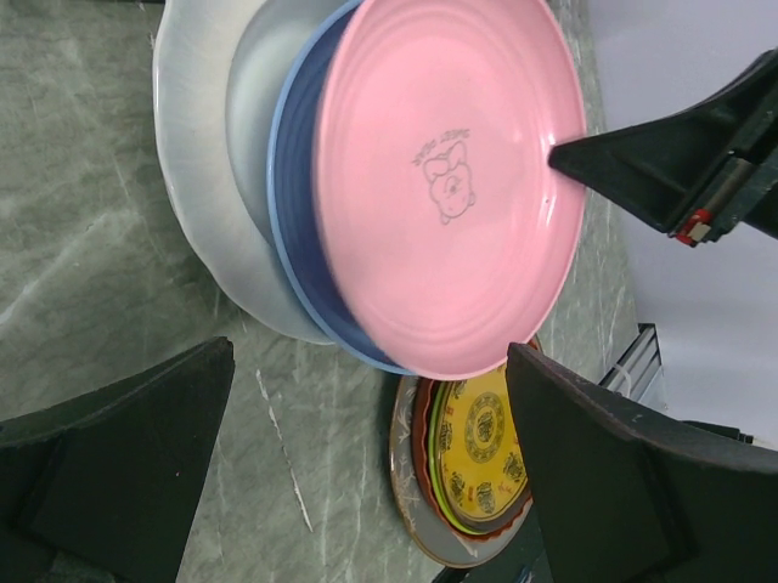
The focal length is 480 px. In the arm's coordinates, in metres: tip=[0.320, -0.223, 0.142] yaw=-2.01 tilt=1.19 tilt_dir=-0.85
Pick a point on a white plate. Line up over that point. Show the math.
White plate: at (195, 158)
Going straight down, the gripper lands at: (196, 351)
Offset right in the picture ~ -0.034 m
Offset up in the picture ~ 0.071 m
Picture right, in the arm's axes = (cos(yaw), sin(yaw)) = (cos(-2.01), sin(-2.01)) = (-0.425, -0.905)
Picture up, in the arm's axes = (-sin(yaw), cos(yaw)) = (0.905, -0.425)
Move = offset right * picture right + offset up * picture up = -0.034 * (-0.425, -0.905) + 0.071 * (0.905, -0.425) = (0.079, 0.001) m
Target = tip + move = (0.320, -0.223) + (0.079, 0.001) = (0.399, -0.222) m
Distance to move = sqrt(0.079**2 + 0.001**2) = 0.079 m
Lined up to begin with (within 0.02 m)? 0.079 >= 0.02, so no
